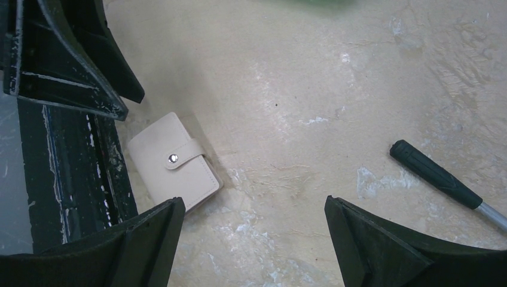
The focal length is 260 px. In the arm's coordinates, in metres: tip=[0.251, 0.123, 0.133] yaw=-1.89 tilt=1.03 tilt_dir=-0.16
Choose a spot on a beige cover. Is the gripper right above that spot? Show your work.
Beige cover: pixel (183, 179)
Spot straight below the gripper: (285, 214)
Gap right in the image ~ -0.103 m
Gap up in the image ~ 0.037 m
Image right, in the arm's axes = (cos(yaw), sin(yaw)) = (cos(-1.89), sin(-1.89)) = (-0.314, -0.949)
Image up, in the arm's axes = (-sin(yaw), cos(yaw)) = (0.949, -0.314)
Move = gap right * image right + gap up * image up = -0.103 * (-0.314, -0.949) + 0.037 * (0.949, -0.314) = (0.067, 0.086) m
Target = tip + move = (0.251, 0.123) + (0.067, 0.086) = (0.318, 0.209) m
Length of the move = sqrt(0.067**2 + 0.086**2) = 0.109 m
Lined up (within 0.02 m)? 0.109 >= 0.02, so no
